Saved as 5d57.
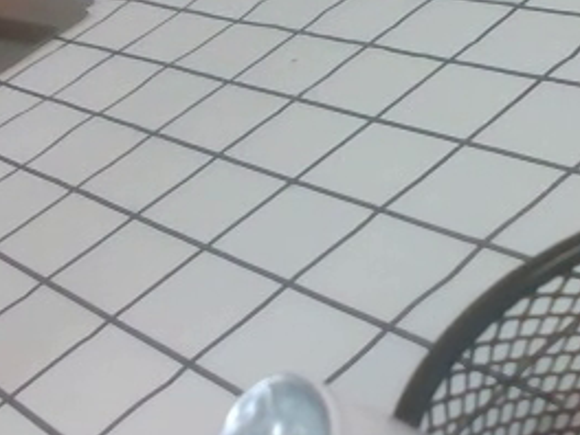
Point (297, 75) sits 525 millimeters from the camera.
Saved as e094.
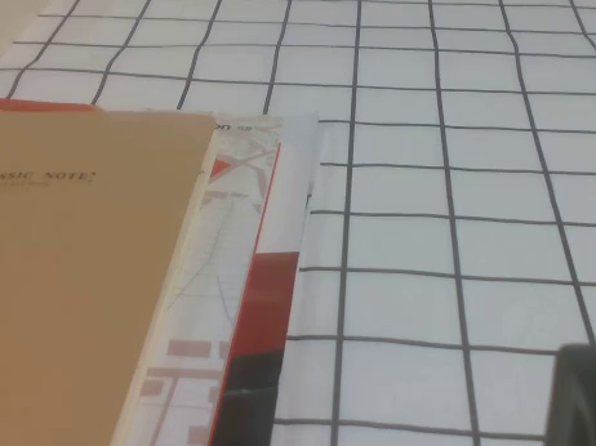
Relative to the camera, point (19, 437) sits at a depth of 231 millimeters.
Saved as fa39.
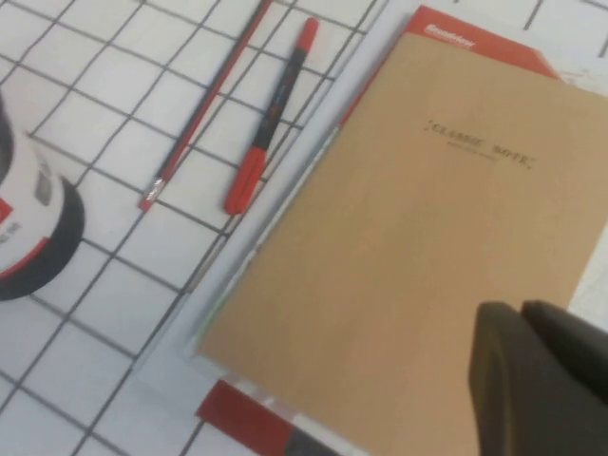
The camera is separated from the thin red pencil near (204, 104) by 366 millimeters.
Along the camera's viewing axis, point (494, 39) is 347 millimeters out.
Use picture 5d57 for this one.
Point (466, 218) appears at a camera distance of 396 millimeters.
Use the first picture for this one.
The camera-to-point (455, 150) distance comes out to 432 millimeters.
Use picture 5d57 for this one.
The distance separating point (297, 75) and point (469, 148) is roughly 115 millimeters.
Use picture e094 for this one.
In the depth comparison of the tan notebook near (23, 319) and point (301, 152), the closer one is the tan notebook near (23, 319).
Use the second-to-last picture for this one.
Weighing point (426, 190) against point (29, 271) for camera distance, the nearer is point (29, 271).
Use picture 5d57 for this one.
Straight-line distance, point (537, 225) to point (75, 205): 194 millimeters.
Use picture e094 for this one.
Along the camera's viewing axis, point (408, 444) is 260 millimeters out.
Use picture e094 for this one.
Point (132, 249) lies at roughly 296 millimeters from the camera.
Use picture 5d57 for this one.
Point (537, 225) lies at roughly 380 millimeters from the camera.
